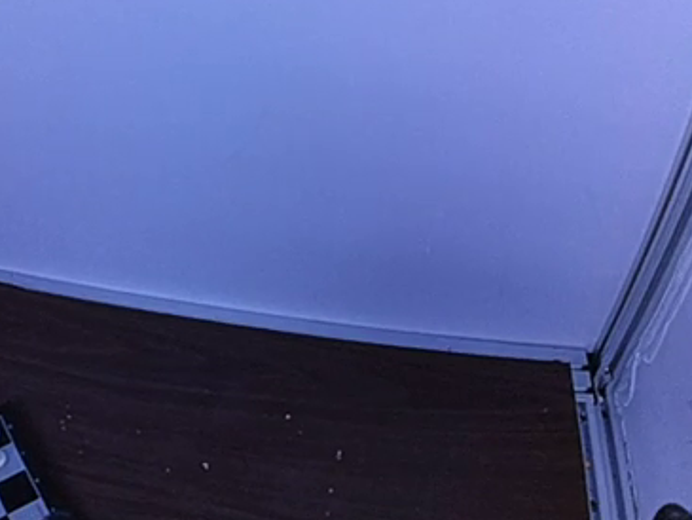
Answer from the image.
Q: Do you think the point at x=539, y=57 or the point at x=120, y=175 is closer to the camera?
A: The point at x=539, y=57.
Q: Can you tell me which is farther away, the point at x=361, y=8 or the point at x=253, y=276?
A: The point at x=253, y=276, I'd say.
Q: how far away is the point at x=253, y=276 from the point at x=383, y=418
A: I'd say 18.6 centimeters.
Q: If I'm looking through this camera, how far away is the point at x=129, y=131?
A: I'd estimate 53.8 centimeters.
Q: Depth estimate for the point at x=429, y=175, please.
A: Close to 53.4 centimeters.
